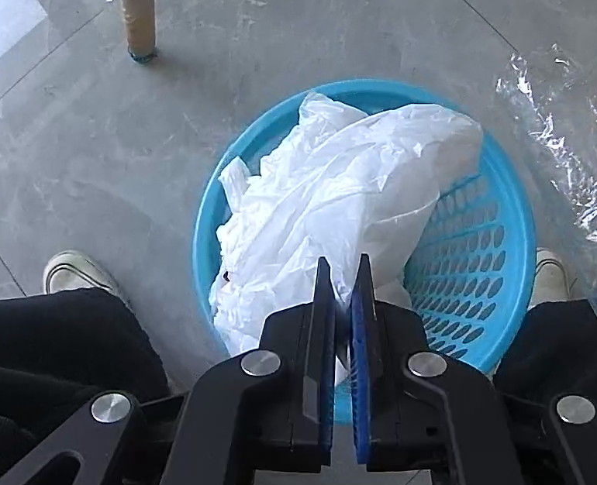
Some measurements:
**Question:** Tell me the distance from the viewpoint to the point at (157,423).
**Answer:** around 7.8 centimetres

**Question:** Tell me the distance from the viewpoint to the point at (212,39).
**Answer:** around 61.0 centimetres

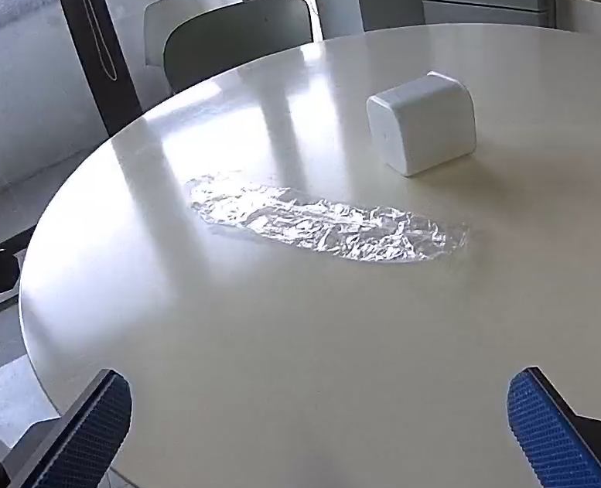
**Question:** Tell me the distance from the viewpoint to the point at (22,249).
**Answer:** around 193.2 centimetres

**Question:** Tell me the distance from the viewpoint to the point at (119,94).
**Answer:** around 180.3 centimetres

